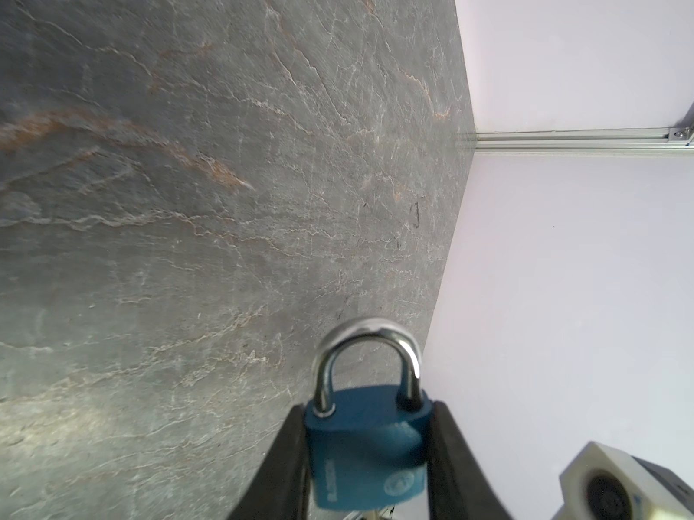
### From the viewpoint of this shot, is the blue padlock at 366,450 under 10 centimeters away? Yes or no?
yes

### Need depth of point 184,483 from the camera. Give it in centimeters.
around 19.4 centimeters

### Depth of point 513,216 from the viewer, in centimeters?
around 63.8 centimeters

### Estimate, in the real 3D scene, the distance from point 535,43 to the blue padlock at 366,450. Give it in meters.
around 0.635 meters

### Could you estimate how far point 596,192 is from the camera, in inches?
around 22.7 inches

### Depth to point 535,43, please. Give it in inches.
around 18.6 inches

